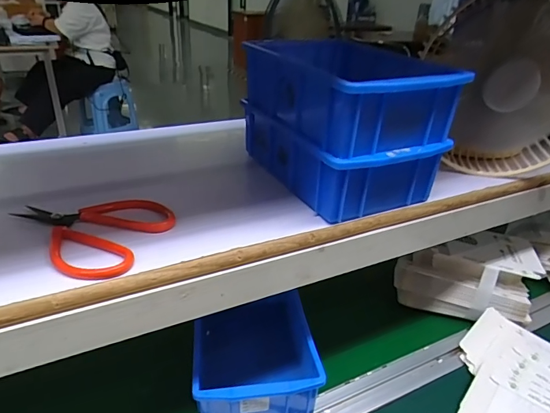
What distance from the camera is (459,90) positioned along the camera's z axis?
347mm

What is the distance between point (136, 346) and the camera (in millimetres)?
701

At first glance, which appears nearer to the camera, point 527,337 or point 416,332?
point 527,337

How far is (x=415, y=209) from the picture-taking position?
15.81 inches

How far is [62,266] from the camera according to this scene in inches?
11.46

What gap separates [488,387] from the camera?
464 mm

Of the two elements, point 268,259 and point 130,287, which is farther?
point 268,259

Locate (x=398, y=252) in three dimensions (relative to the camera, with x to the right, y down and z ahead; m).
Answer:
(0.127, 0.047, 0.426)

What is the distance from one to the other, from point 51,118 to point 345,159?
2.474 meters

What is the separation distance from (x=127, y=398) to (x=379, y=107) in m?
0.626

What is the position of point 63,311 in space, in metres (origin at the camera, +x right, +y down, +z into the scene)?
(-0.138, 0.069, 0.271)

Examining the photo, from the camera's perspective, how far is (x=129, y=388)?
68.6 cm

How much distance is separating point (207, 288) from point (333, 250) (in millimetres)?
118

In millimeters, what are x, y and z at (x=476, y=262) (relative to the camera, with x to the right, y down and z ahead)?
(273, 76, 561)

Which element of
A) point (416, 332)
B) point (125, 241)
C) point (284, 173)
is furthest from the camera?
point (416, 332)

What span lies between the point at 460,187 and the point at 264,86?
0.857 ft

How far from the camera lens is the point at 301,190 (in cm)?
38.9

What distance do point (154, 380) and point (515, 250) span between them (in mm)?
597

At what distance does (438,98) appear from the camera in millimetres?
344

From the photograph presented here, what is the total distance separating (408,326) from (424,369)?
85mm

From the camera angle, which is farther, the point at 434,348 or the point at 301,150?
the point at 434,348

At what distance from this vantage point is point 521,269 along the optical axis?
1.835 feet

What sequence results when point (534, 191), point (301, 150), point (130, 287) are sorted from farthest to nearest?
point (534, 191)
point (301, 150)
point (130, 287)
